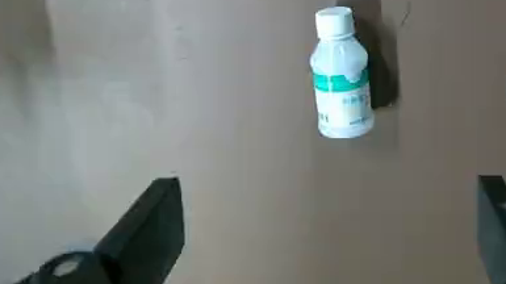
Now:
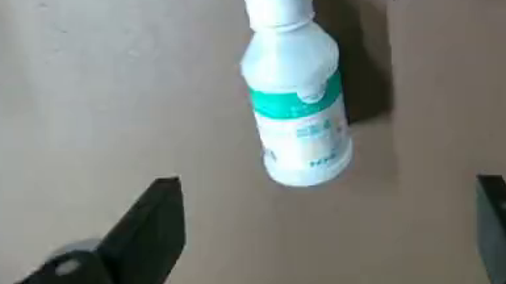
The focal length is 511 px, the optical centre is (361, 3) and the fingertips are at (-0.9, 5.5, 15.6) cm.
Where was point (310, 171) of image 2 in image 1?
[349, 128]
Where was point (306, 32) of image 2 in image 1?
[351, 41]
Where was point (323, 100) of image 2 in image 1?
[359, 82]
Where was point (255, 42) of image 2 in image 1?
[320, 45]
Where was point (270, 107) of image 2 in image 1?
[326, 84]
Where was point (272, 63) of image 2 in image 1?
[330, 57]
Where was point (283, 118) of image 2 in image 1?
[334, 91]
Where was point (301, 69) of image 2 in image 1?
[347, 61]
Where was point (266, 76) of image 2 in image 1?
[325, 66]
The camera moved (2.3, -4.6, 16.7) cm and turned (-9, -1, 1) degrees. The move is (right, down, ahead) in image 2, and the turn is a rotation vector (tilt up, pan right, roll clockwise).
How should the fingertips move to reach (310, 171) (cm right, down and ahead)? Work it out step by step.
Match in image 1: (349, 128)
Lens distortion: small
Corrected for the turn = (349, 128) rotated by (9, 1, -1) degrees = (360, 46)
Shift in y = 46 − 171 = -125 px
Pixels from centre = 46 − 3 = 43 px
Depth = (focal length × move down − pixels from centre × move ahead) / shift = (511 × (-4.6) − 43 × 16.7) / (-125) = (-2350.6 − 718.1) / (-125) = -3068.7 / (-125) = 24.5 cm
Right of the camera = (x − centre x) × depth / focal length = (310 − 361) × 24.5 / 511 = -2.4 cm
Down from the camera = (y − centre y) × depth / focal length = (171 − 3) × 24.5 / 511 = 8.1 cm
From the fingertips = (right, down, depth) − fingertips = (-2.4, 8.1, 24.5) − (-0.9, 5.5, 15.6) = (-1.5, 2.6, 8.9) cm
Between the fingers? no
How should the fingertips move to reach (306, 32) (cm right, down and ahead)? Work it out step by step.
Match in image 1: (351, 41)
Lens distortion: small
Corrected for the turn = (351, 41) rotated by (9, 1, -1) degrees = (360, -39)
Shift in y = -39 − 32 = -71 px
Pixels from centre = -39 − 3 = -42 px
Depth = (focal length × move down − pixels from centre × move ahead) / shift = (511 × (-4.6) − (-42) × 16.7) / (-71) = (-2350.6 − (-701.4)) / (-71) = -1649.2 / (-71) = 23.2 cm
Right of the camera = (x − centre x) × depth / focal length = (306 − 361) × 23.2 / 511 = -2.5 cm
Down from the camera = (y − centre y) × depth / focal length = (32 − 3) × 23.2 / 511 = 1.3 cm
From the fingertips = (right, down, depth) − fingertips = (-2.5, 1.3, 23.2) − (-0.9, 5.5, 15.6) = (-1.6, -4.2, 7.6) cm
Between the fingers? no
